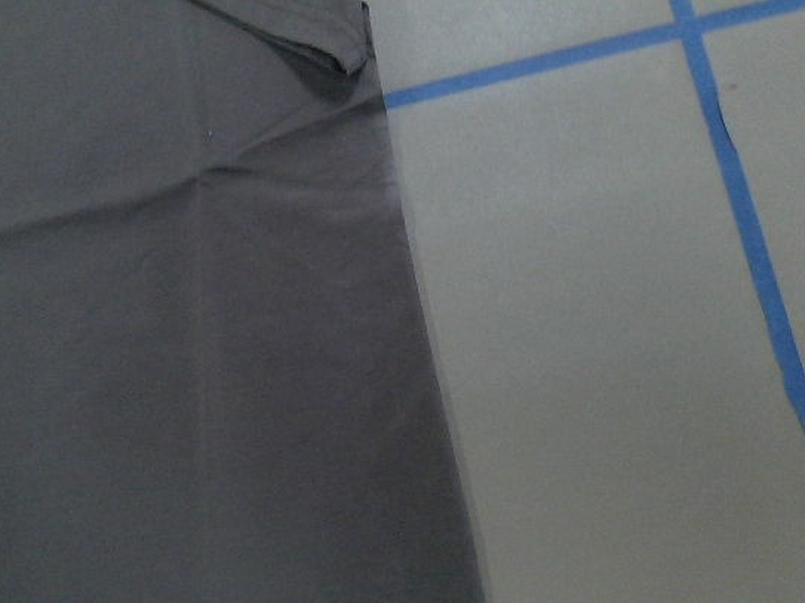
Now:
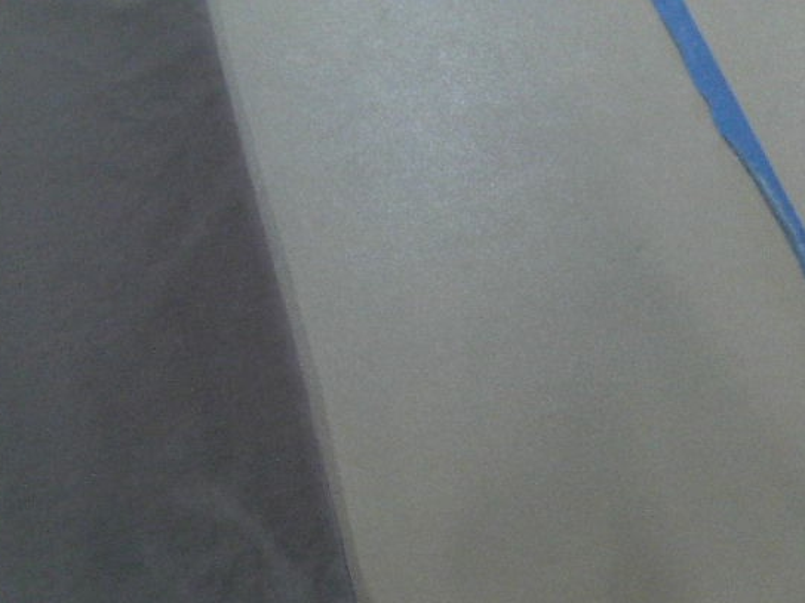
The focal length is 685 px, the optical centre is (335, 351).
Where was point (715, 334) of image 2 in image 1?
[756, 545]
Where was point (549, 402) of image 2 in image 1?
[638, 578]
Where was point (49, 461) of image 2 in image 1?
[299, 576]
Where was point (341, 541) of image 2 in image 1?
out of view
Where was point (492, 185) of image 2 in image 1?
[614, 413]
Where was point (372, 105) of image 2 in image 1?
[529, 334]
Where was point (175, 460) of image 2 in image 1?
[385, 586]
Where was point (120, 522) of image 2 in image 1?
out of view
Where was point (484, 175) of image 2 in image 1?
[608, 403]
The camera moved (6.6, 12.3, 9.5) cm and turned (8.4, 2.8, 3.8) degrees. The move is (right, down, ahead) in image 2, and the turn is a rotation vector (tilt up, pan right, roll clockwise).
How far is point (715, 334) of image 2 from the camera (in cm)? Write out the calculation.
In image 1: (756, 545)
Lens distortion: small
Without the rotation = (756, 545) rotated by (-8.4, -2.8, -3.8) degrees = (746, 623)
Shift in y = 623 − 334 = 289 px
Pixels from centre = 623 − 351 = 272 px
Depth = (focal length × move down − pixels from centre × move ahead) ÷ shift = (685 × 12.3 − 272 × 9.5) ÷ 289 = (8425.5 − 2584) ÷ 289 = 5841.5 ÷ 289 = 20.2 cm
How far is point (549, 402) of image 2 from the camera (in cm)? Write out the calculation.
In image 1: (638, 578)
Lens distortion: small
Without the rotation = (638, 578) rotated by (-8.4, -2.8, -3.8) degrees = (634, 669)
Shift in y = 669 − 402 = 267 px
Pixels from centre = 669 − 351 = 318 px
Depth = (focal length × move down − pixels from centre × move ahead) ÷ shift = (685 × 12.3 − 318 × 9.5) ÷ 267 = (8425.5 − 3021) ÷ 267 = 5404.5 ÷ 267 = 20.2 cm
